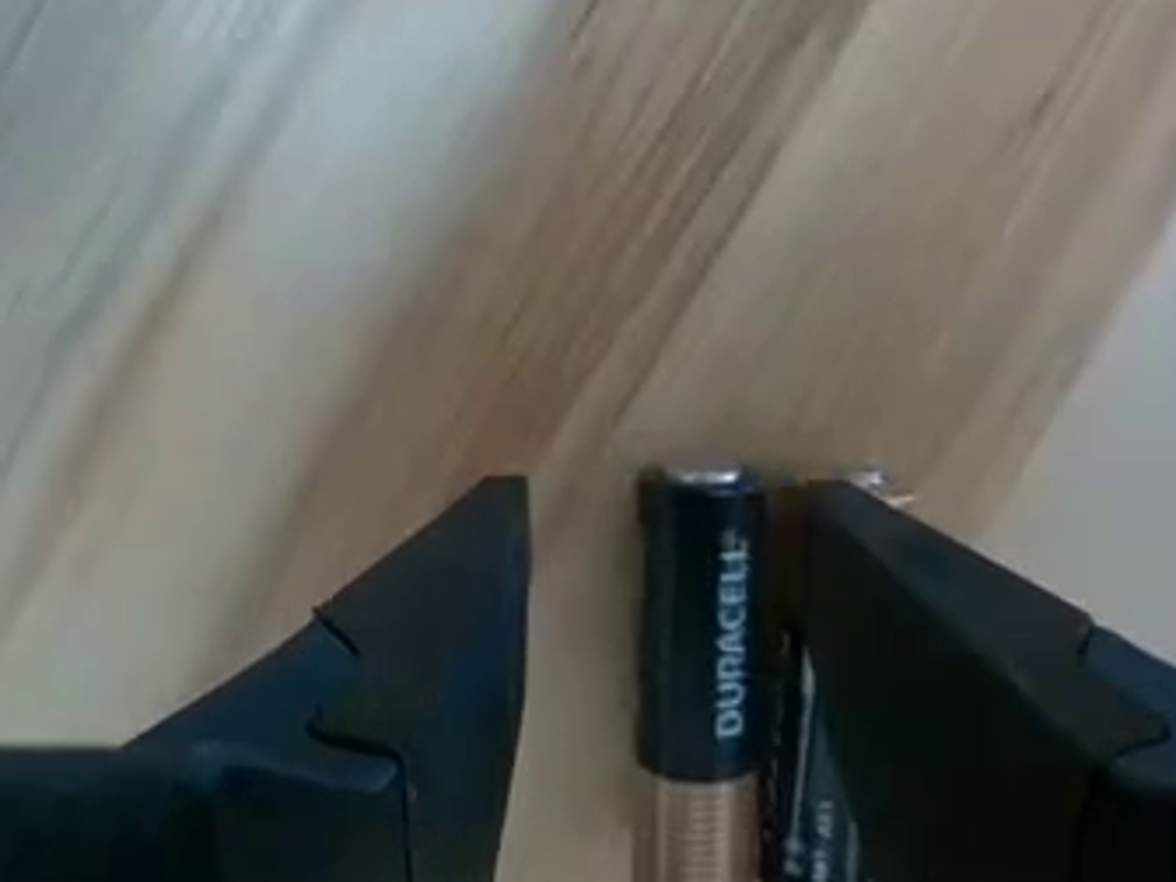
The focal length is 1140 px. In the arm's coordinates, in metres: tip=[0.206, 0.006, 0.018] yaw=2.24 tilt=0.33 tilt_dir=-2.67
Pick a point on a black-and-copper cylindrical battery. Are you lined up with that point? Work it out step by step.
Black-and-copper cylindrical battery: at (701, 736)
Spot straight below the gripper: (654, 518)
Error right in the picture ≈ 0.005 m
Error up in the picture ≈ -0.024 m
Picture right, in the arm's axes = (cos(yaw), sin(yaw)) = (cos(2.24), sin(2.24)) = (-0.620, 0.784)
Picture up, in the arm's axes = (-sin(yaw), cos(yaw)) = (-0.784, -0.620)
Move = error right · picture right + error up · picture up = 0.005 · (-0.620, 0.784) + (-0.024) · (-0.784, -0.620) = (0.016, 0.019) m
Target = tip + move = (0.206, 0.006) + (0.016, 0.019) = (0.222, 0.025) m
Distance to move = √(0.016² + 0.019²) = 0.025 m
Lined up (within 0.02 m)? 0.025 ≥ 0.02, so no
